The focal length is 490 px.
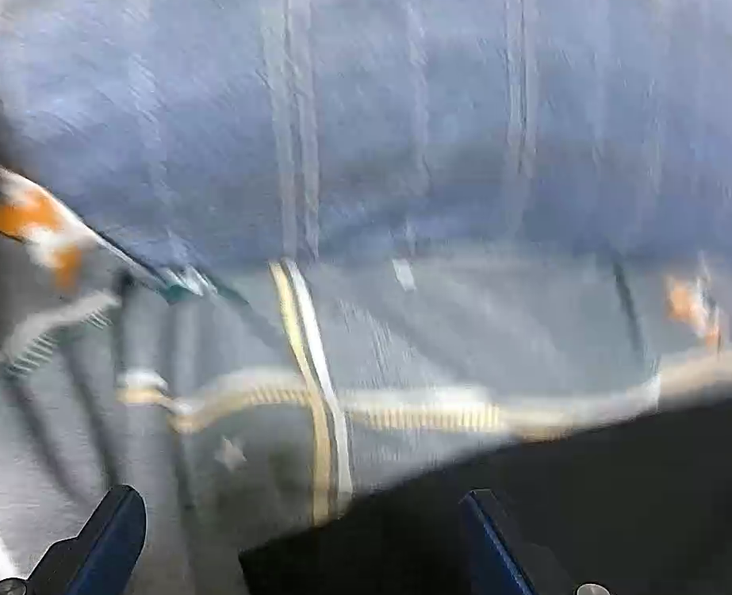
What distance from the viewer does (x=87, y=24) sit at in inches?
7.83

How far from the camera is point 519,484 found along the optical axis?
0.213 metres

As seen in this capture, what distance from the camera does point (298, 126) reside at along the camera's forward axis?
0.271 meters

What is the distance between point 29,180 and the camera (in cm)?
21.2

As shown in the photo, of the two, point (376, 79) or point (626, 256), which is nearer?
point (376, 79)

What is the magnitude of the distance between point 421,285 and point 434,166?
81mm

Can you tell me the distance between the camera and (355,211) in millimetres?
318

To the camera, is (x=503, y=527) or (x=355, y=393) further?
(x=355, y=393)

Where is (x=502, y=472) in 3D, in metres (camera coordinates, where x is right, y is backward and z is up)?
(0.068, -0.217, -0.081)

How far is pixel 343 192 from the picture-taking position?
306mm

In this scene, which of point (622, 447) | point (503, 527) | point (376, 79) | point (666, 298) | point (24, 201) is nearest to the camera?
point (503, 527)

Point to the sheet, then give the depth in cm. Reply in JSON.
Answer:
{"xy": [188, 412], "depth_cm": 20.7}

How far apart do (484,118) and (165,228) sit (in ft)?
0.721

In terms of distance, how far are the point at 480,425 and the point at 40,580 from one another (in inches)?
8.34

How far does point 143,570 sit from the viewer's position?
0.460 feet

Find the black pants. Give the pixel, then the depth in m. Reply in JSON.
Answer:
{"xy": [545, 492], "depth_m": 0.211}

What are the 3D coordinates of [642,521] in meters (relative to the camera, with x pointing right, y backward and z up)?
(0.150, -0.205, -0.109)

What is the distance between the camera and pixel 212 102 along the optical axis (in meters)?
0.246

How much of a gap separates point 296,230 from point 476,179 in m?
0.131
